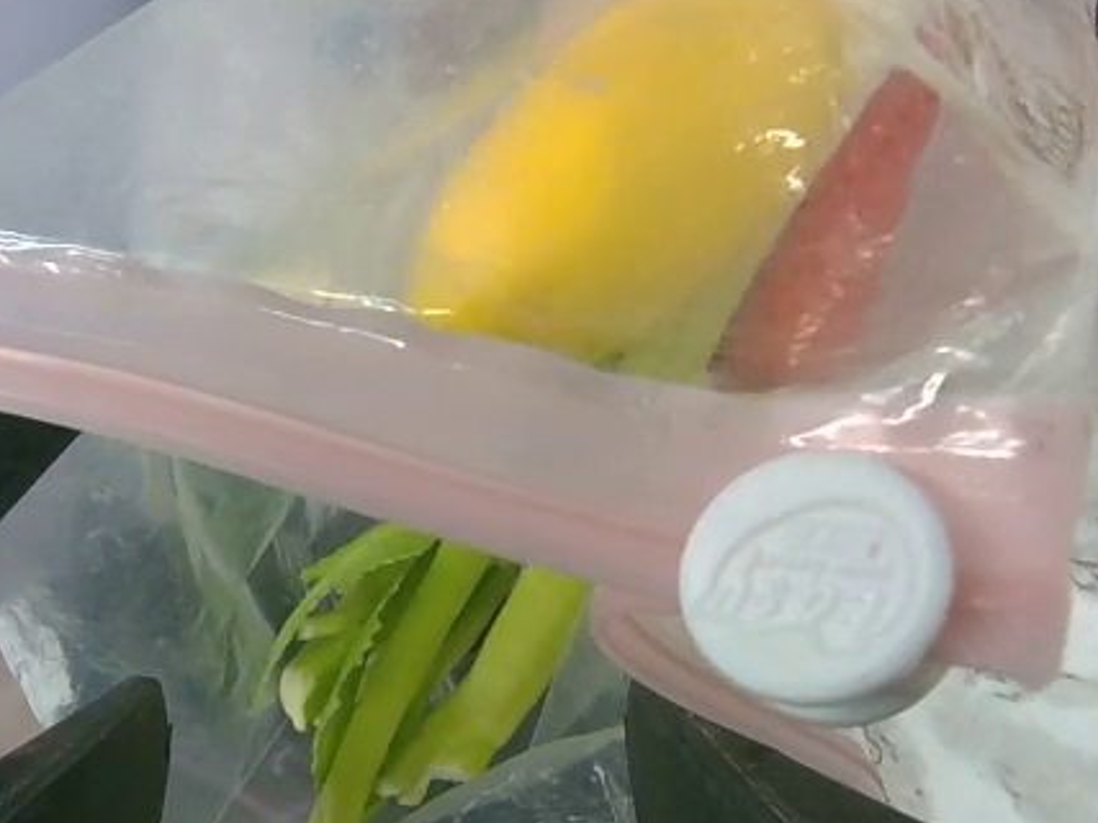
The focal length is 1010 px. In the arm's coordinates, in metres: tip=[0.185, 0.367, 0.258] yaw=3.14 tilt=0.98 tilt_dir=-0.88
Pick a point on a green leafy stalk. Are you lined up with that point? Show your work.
Green leafy stalk: pixel (423, 662)
Going straight down, the gripper lands at: (939, 522)
Gap right in the picture ≈ -0.034 m
Gap up in the picture ≈ -0.009 m
Picture right, in the arm's axes = (cos(yaw), sin(yaw)) = (cos(3.14), sin(3.14)) = (-1.000, 0.002)
Picture up, in the arm's axes = (-sin(yaw), cos(yaw)) = (-0.002, -1.000)
Move = gap right × picture right + gap up × picture up = -0.034 × (-1.000, 0.002) + (-0.009) × (-0.002, -1.000) = (0.034, 0.009) m
New position = tip + move = (0.185, 0.367) + (0.034, 0.009) = (0.219, 0.376) m
Distance to move = √(0.034² + 0.009²) = 0.035 m
Lined up (within 0.02 m)? 0.035 ≥ 0.02, so no
